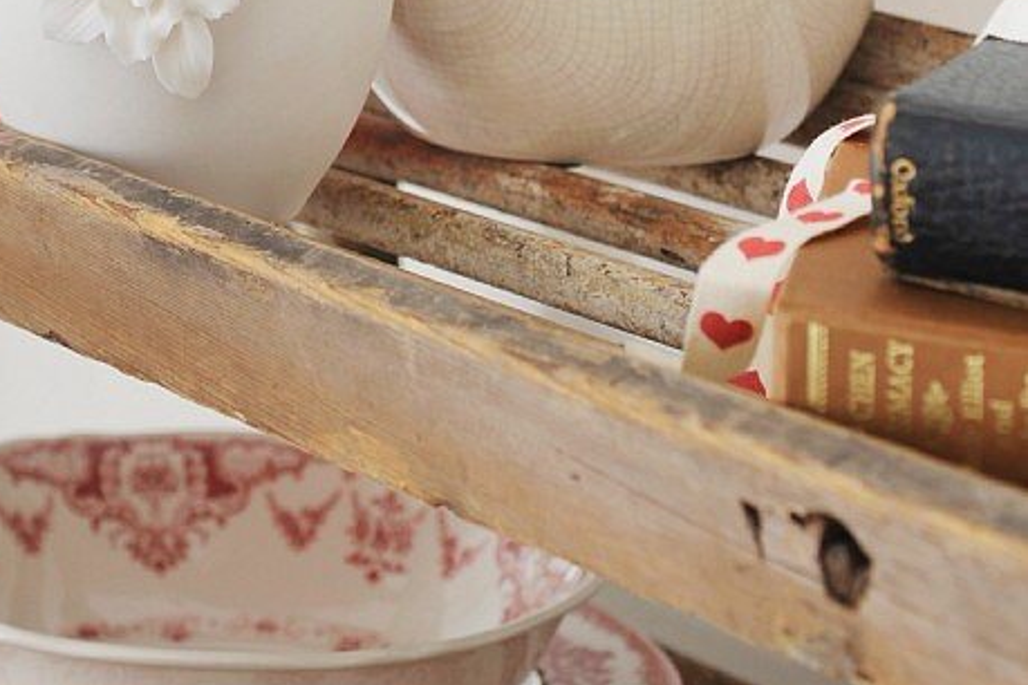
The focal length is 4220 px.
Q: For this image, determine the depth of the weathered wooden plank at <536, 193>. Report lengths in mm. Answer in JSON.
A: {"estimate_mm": 1107}
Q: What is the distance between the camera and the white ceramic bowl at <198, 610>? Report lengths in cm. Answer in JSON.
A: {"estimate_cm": 128.3}
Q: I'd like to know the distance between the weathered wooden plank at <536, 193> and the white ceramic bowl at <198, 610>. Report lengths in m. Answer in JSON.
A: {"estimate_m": 0.243}
